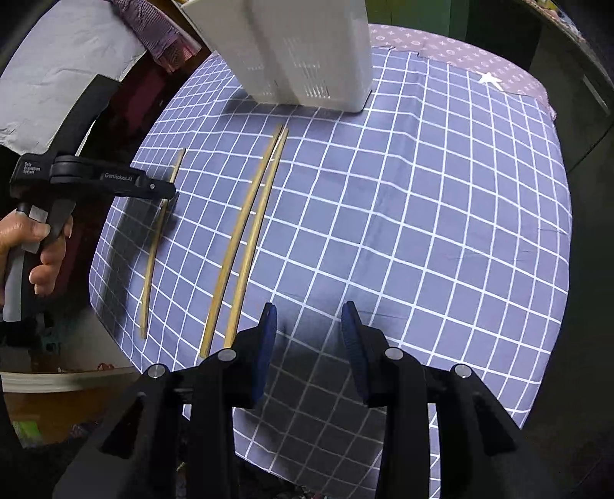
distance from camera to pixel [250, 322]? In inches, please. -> About 7.2 inches.
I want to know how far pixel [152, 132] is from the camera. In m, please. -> Around 0.302 meters.
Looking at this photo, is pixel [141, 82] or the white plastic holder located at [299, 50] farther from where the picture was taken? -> Pixel [141, 82] is further away.
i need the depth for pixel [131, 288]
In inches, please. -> It's roughly 9.2 inches from the lens.
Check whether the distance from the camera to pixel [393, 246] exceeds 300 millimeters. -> no
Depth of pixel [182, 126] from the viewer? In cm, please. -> I'd say 27.2 centimeters.
